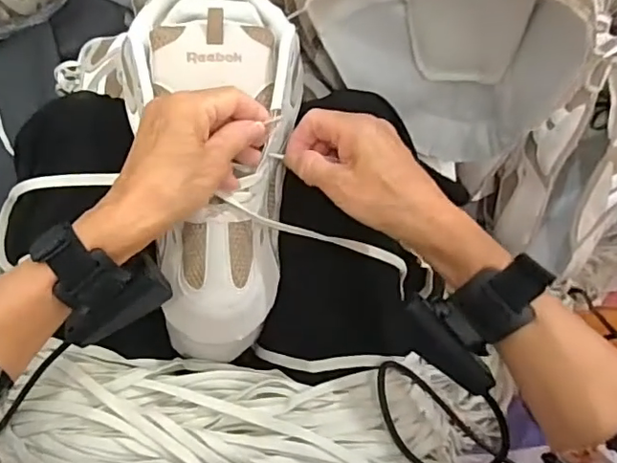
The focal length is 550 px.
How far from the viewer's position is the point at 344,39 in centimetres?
46.5

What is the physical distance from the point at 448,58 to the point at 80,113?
308mm

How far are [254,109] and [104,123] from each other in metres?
0.15

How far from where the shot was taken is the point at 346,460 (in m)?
0.39

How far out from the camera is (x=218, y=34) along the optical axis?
37.7cm

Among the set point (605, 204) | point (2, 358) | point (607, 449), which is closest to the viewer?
point (2, 358)

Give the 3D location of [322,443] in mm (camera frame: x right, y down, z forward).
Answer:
(7, 145, 386)

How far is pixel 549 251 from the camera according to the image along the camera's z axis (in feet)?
2.46

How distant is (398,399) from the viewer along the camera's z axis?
422mm

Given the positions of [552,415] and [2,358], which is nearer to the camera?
[2,358]

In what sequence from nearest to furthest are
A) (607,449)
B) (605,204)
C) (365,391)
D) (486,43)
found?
1. (607,449)
2. (365,391)
3. (486,43)
4. (605,204)

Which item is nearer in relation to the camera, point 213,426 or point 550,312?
point 550,312

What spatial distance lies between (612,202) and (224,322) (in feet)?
1.58

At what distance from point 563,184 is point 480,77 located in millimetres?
345

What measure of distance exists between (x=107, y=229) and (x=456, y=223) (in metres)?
0.20

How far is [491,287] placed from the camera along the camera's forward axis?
13.24 inches

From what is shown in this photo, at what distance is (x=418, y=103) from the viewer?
53.6 cm

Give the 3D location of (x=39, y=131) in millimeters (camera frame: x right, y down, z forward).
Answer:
(-215, -80, 408)

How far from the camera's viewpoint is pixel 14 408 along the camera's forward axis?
0.36 meters

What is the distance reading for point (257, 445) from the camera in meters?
0.38

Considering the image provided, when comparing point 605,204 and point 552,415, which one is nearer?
point 552,415

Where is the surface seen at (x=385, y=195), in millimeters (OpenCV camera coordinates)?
(43, -22, 352)

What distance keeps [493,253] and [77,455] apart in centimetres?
30.0
